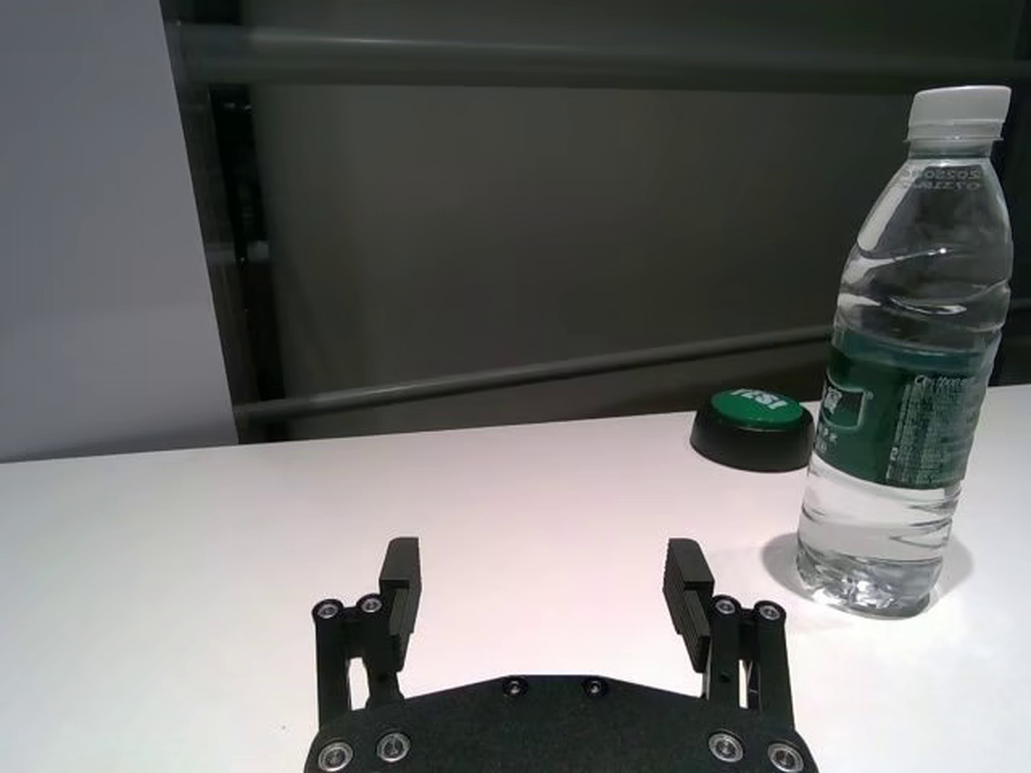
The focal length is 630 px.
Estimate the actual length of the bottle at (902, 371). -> Approx. 9.0 inches.
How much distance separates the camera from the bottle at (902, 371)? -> Approx. 10.1 inches.
